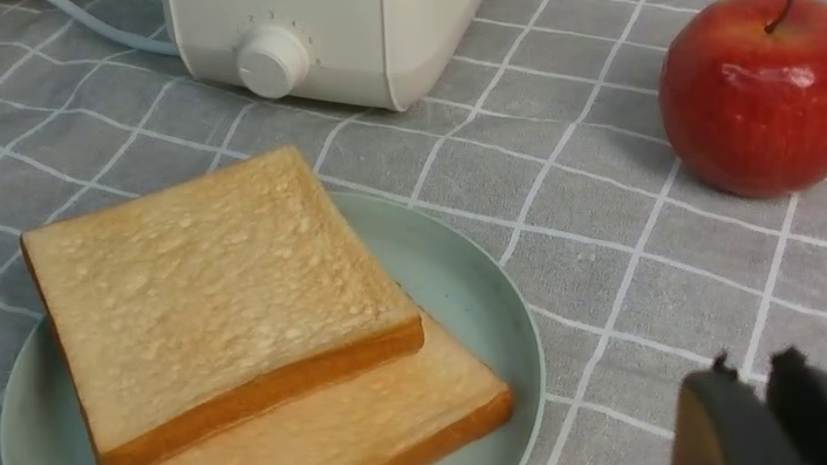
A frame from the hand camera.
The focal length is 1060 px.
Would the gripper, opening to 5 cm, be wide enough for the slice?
no
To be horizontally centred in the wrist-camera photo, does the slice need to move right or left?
right
